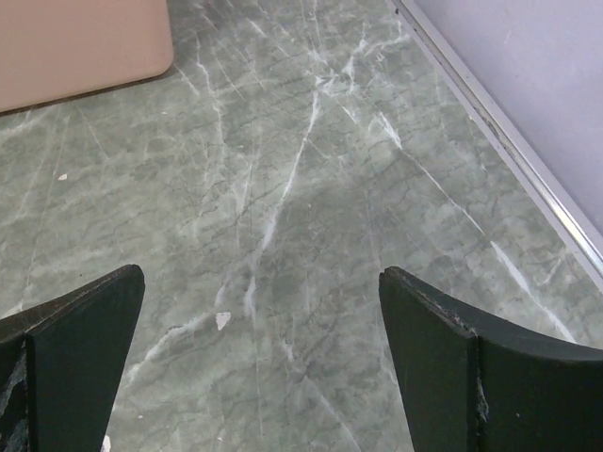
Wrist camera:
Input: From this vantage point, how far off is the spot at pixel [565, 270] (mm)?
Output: That's 234mm.
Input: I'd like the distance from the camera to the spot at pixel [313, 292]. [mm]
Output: 217mm.
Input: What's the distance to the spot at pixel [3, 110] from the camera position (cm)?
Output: Maybe 25.2cm.
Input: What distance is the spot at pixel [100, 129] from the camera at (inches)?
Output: It's roughly 10.2in from the lens.
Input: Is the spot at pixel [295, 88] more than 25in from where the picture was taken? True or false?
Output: false
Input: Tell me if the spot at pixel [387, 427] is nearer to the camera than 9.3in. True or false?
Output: true
